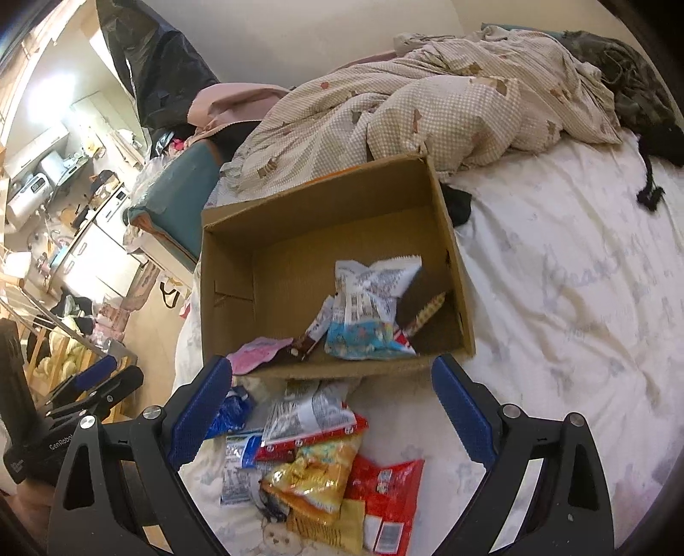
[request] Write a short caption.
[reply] Snack-like packets in and around a cardboard box on a bed.
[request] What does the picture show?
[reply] A gripper reaches toward an open cardboard box holding a few packaged items, with more colourful packets lying in front of it on a white patterned sheet in a cluttered room.
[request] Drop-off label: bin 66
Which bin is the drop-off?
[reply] Bin 66
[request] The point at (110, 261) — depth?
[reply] Its depth is about 194.2 centimeters.
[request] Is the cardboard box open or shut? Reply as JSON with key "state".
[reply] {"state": "open"}
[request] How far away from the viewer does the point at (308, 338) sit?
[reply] Close to 31.5 centimeters.
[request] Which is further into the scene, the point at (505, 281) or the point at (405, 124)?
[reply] The more distant is the point at (405, 124).
